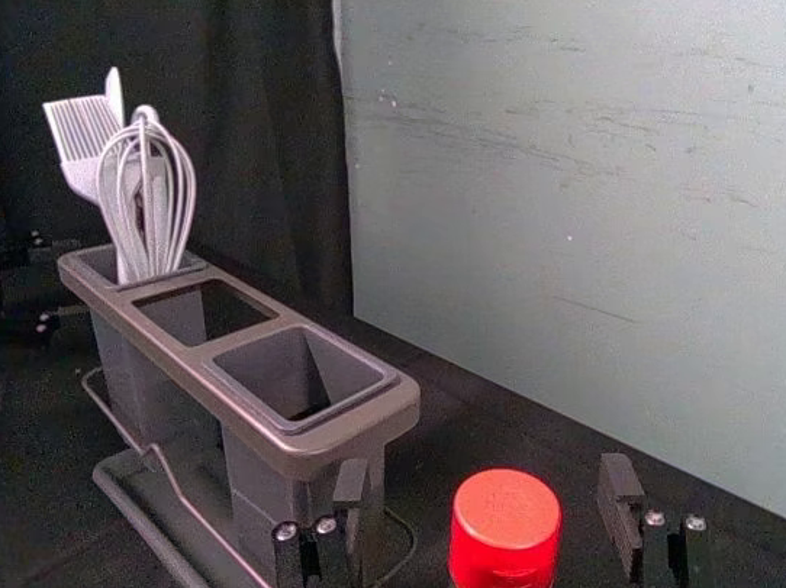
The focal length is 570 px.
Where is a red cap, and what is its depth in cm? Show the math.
Pixel: (505, 530)
Endpoints: (450, 530), (560, 533)
Span in pixels = √((560 - 450)² + (533 - 530)²) = 110 px
True span ≈ 2.8 cm
Distance from the camera = focal length · true span / span in pixels = 570 · 2.8 / 110 = 14.5 cm
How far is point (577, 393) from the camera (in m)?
0.820
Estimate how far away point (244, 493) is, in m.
0.238
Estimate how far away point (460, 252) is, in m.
0.883
